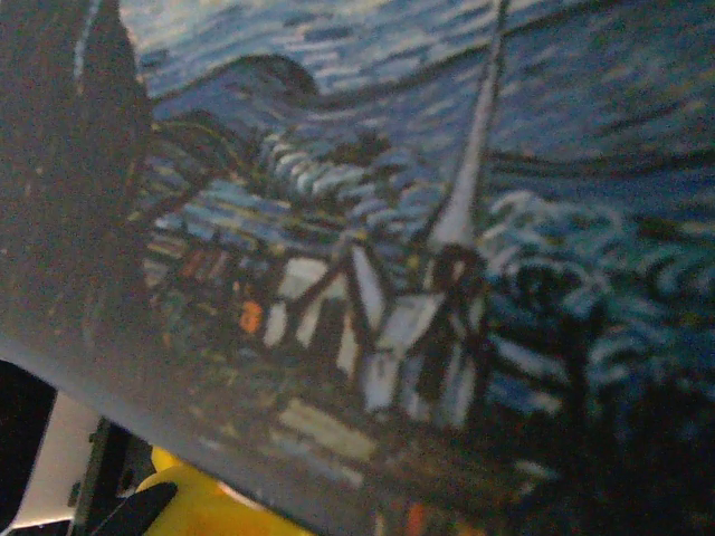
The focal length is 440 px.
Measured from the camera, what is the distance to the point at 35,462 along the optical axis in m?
0.120

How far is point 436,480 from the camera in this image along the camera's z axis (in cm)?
5.6

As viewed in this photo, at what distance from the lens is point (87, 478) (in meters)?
0.128

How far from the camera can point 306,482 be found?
61mm

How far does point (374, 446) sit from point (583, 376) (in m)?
0.029

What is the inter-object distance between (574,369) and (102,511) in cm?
13.6

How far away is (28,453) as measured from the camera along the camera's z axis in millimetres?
119

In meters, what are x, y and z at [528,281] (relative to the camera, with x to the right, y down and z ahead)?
(0.023, 0.002, 0.058)

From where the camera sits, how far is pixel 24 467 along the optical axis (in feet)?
0.388

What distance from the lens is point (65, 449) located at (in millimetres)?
127

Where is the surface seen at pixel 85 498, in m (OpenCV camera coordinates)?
(-0.079, 0.067, 0.125)

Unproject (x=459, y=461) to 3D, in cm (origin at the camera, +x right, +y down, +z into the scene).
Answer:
(1.3, 2.5, 5.6)

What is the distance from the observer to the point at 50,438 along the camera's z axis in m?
0.123

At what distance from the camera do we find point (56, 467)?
0.125 meters
